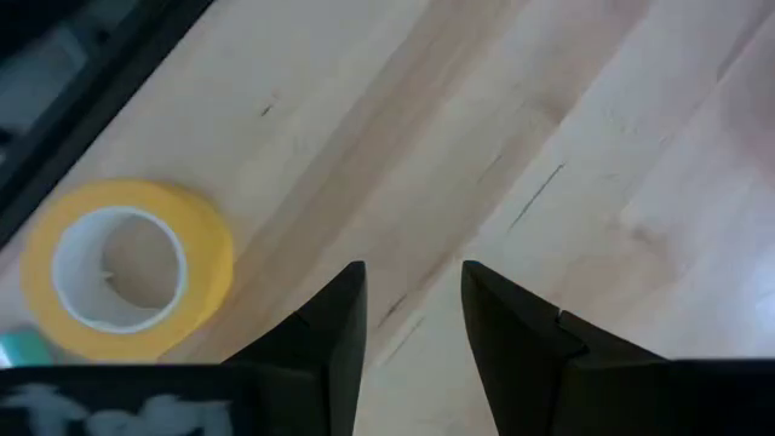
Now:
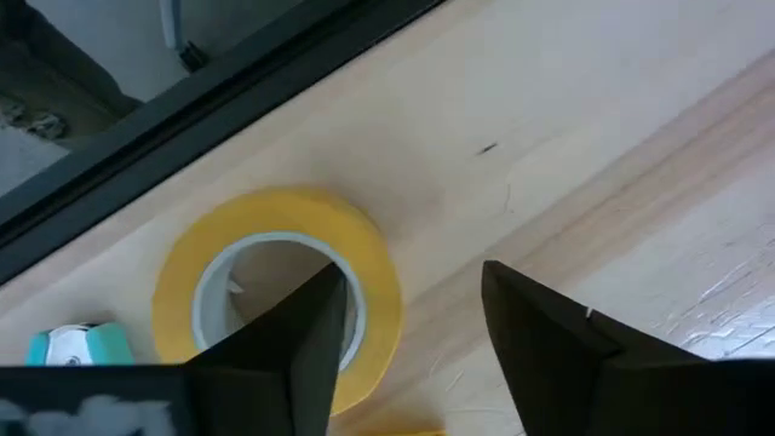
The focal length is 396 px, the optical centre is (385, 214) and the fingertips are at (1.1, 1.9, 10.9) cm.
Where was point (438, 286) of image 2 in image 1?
[262, 230]
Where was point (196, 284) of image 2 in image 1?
[51, 265]
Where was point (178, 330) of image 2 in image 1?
[57, 312]
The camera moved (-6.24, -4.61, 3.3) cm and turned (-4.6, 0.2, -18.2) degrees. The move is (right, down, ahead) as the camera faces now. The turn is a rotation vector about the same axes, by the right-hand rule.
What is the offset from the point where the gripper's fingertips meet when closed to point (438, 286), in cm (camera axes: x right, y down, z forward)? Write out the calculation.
Match in image 1: (262, 230)
Lens distortion: small
Without the rotation = (262, 230) rotated by (4.6, -0.2, 18.2) degrees = (266, 159)
Disparity in x = 266 - 438 = -172 px
Pixels from centre = 266 - 385 = -119 px
Depth = (focal length * move right - pixels from centre * move ahead) / disparity = (396 * (-6.24) - (-119) * 3.3) / (-172) = (-2471.04 - (-392.7)) / (-172) = -2078.34 / (-172) = 12.1 cm
Right of the camera = (x - centre x) * depth / focal length = (438 - 385) * 12.1 / 396 = 1.6 cm
Down from the camera = (y - centre y) * depth / focal length = (286 - 214) * 12.1 / 396 = 2.2 cm
From the fingertips = (right, down, depth) - fingertips = (1.6, 2.2, 12.1) - (1.1, 1.9, 10.9) = (0.5, 0.3, 1.2) cm
Between the fingers? maybe
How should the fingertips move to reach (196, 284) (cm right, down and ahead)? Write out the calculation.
Match in image 1: (51, 265)
Lens distortion: small
Without the rotation = (51, 265) rotated by (4.6, -0.2, 18.2) degrees = (53, 126)
Disparity in y = 126 - 284 = -158 px
Pixels from centre = 126 - 214 = -88 px
Depth = (focal length * move down - pixels from centre * move ahead) / disparity = (396 * (-4.61) - (-88) * 3.3) / (-158) = (-1825.56 - (-290.4)) / (-158) = -1535.16 / (-158) = 9.7 cm
Right of the camera = (x - centre x) * depth / focal length = (196 - 385) * 9.7 / 396 = -4.6 cm
Down from the camera = (y - centre y) * depth / focal length = (284 - 214) * 9.7 / 396 = 1.7 cm
From the fingertips = (right, down, depth) - fingertips = (-4.6, 1.7, 9.7) - (1.1, 1.9, 10.9) = (-5.7, -0.2, -1.2) cm
Between the fingers? no
